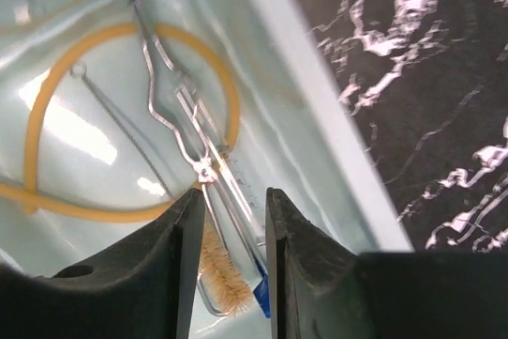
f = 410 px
Prompt: Which way, and how far, should the hand shift sideways to be centered on the tubing located at (34, 135)? I need it in inches. A rough figure will do.
Response: 5 inches to the left

Prompt: Before grasping the bristle brush located at (216, 271), should you move the gripper right? Write 1 for yes and 0 for no.
Response: 0

Prompt: What's the z-distance of the bristle brush located at (216, 271) from the camera? I need it in inches. A rough figure will do.
Response: 12 inches

Prompt: Compute the distance along the gripper's forward axis from the finger tips to the tubing located at (34, 135). I need it in inches. A rough figure will do.
Response: 4 inches

